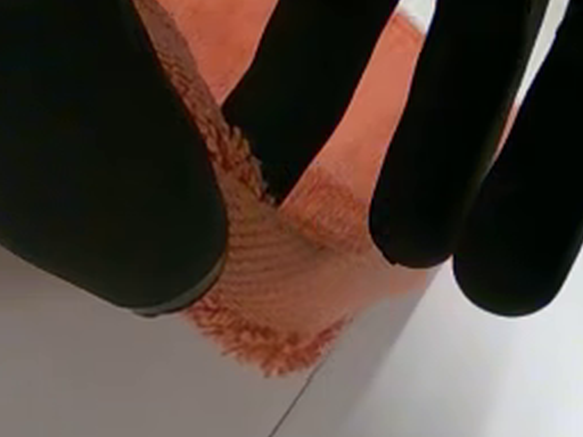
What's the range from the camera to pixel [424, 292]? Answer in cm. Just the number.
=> 27.6
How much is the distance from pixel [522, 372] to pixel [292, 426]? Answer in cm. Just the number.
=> 9.7
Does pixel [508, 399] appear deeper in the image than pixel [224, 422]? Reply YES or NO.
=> YES
